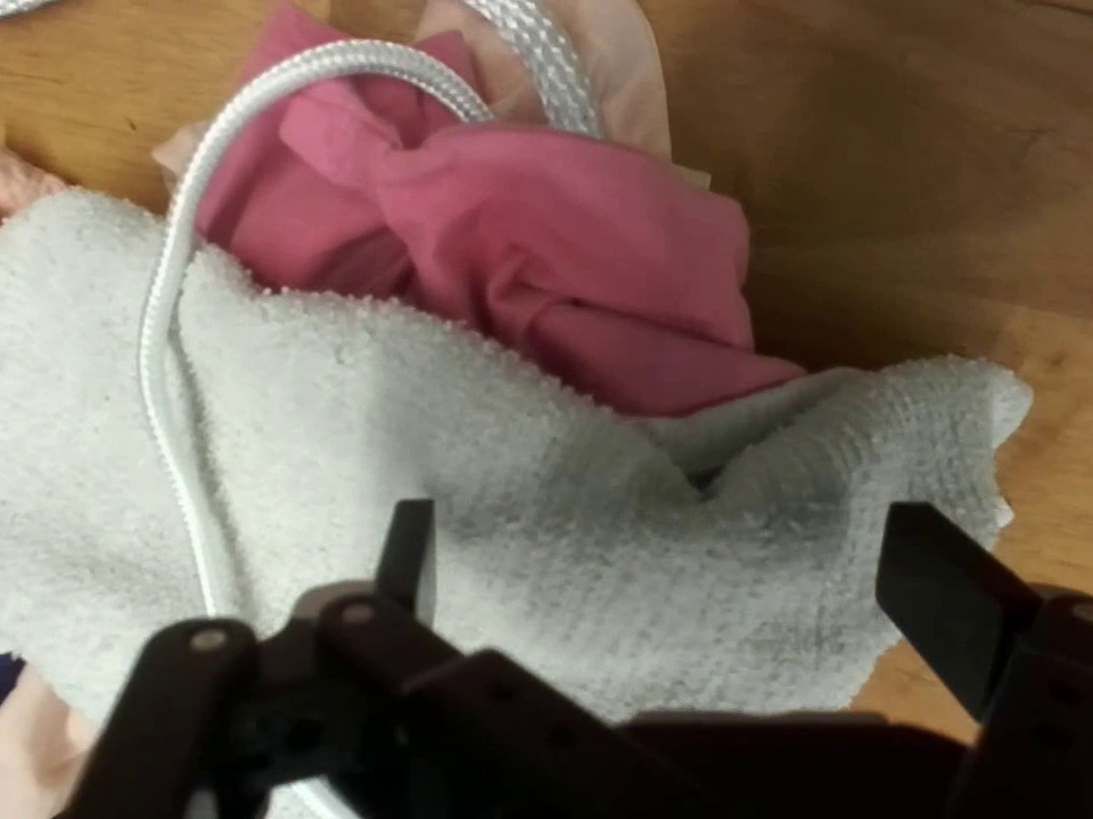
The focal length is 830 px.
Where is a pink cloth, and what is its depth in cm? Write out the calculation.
Position in the image: (547, 251)
Endpoints: (235, 142), (749, 323)
Apparent size = sqrt((749 - 235)^2 + (323 - 142)^2) = 545 px
Physical size ≈ 11.6 cm
Distance = focal length * physical size / apparent size = 830 * 11.6 / 545 = 17.7 cm
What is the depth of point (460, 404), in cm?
16.4
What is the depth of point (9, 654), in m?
0.258
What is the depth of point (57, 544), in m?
0.223
